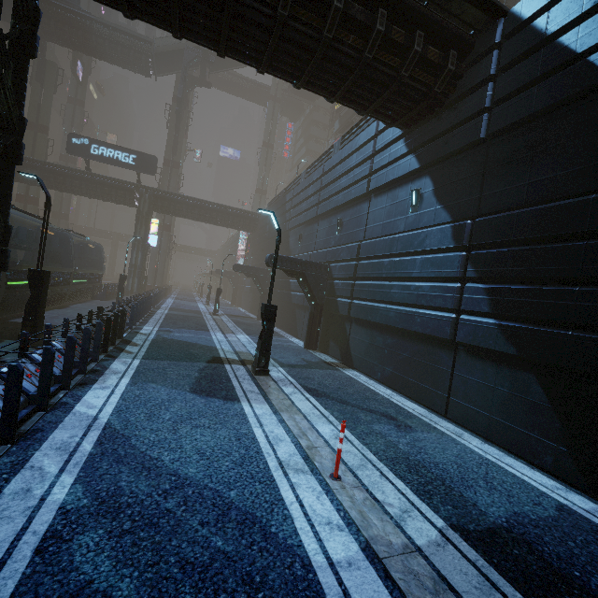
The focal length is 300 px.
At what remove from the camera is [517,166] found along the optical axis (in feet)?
25.8

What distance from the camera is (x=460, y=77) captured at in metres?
9.69

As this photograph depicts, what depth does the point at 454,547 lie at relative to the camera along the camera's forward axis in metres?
3.95

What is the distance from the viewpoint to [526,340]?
6898 millimetres

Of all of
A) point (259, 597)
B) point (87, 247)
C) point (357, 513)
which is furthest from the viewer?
point (87, 247)

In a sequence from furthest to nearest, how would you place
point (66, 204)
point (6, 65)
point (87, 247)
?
point (66, 204) > point (87, 247) > point (6, 65)

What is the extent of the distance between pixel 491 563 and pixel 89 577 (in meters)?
4.58

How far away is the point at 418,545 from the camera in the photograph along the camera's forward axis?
3.93 metres

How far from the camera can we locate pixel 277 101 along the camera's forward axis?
2281 inches

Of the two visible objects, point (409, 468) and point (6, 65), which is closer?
point (409, 468)

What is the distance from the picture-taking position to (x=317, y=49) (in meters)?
8.91

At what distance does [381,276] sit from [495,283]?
15.6ft

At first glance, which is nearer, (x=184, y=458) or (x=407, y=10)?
(x=184, y=458)

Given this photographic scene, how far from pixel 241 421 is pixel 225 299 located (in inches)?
2018

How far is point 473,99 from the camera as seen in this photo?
923cm

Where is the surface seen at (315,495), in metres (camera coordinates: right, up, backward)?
(0.25, -3.00, -4.56)

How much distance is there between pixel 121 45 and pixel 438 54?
43.0 meters

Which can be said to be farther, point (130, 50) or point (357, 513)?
point (130, 50)

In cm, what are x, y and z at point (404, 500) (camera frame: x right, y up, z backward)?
(167, -321, -476)

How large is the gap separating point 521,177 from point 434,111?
477 centimetres

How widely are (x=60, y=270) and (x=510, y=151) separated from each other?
25240mm

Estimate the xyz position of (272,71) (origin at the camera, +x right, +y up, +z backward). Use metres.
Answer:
(-0.88, 7.52, -9.88)

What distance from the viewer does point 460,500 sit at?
4.98m
